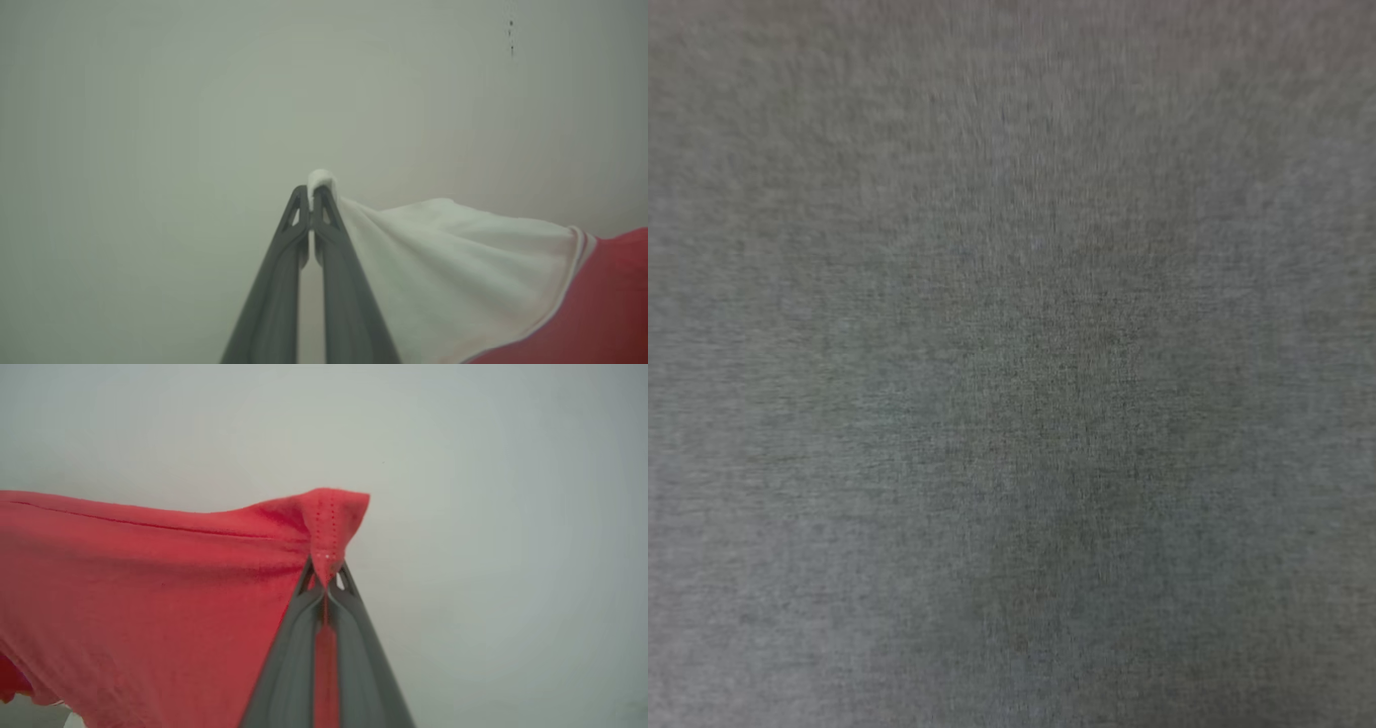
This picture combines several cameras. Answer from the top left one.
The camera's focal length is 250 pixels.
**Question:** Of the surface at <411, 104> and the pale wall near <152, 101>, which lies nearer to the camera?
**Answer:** The pale wall near <152, 101>.

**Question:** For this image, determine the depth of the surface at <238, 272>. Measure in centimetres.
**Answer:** Approximately 26.3 centimetres.

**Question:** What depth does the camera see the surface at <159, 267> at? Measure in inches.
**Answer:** Approximately 10.2 inches.

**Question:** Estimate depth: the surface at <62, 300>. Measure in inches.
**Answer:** Approximately 10.2 inches.

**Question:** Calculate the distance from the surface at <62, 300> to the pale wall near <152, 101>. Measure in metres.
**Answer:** Approximately 0.246 metres.

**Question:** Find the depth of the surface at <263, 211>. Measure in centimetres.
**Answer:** Approximately 25.7 centimetres.

